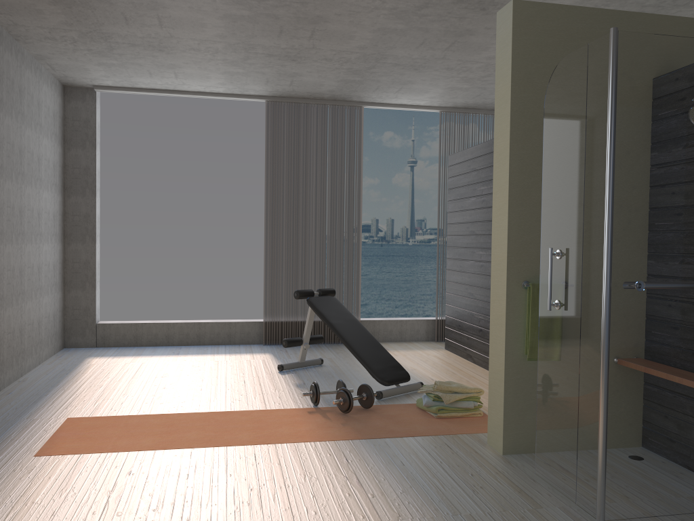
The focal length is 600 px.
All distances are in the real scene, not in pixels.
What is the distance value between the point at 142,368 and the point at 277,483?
2.99 m

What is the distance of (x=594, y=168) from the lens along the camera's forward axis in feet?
8.50

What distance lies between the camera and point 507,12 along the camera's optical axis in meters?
3.34

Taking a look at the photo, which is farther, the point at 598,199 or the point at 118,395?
the point at 118,395

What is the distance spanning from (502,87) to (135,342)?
4.86m

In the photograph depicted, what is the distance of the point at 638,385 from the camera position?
2.55 m

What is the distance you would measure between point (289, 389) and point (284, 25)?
9.11 feet

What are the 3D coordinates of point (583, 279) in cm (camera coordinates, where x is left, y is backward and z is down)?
(-105, -266, 9)

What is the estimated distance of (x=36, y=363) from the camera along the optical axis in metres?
5.45

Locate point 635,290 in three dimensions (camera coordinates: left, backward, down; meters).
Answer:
(-1.21, -2.53, 0.12)

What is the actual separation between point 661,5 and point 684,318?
2.45 meters

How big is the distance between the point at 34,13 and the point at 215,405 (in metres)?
3.07

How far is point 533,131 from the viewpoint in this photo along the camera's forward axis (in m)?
3.33

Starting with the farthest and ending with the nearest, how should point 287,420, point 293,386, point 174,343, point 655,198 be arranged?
1. point 174,343
2. point 293,386
3. point 287,420
4. point 655,198

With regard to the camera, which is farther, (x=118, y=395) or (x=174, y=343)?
(x=174, y=343)

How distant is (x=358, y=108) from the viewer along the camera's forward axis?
6.87 m

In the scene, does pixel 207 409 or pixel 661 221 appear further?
pixel 207 409

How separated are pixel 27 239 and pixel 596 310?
4651 mm

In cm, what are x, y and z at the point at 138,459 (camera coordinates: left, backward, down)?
(111, -321, 106)

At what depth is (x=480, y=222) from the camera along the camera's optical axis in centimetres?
579

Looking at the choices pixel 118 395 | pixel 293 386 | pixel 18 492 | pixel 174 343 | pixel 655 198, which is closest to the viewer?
pixel 655 198

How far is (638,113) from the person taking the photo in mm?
2506

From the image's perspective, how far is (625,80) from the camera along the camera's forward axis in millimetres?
2488
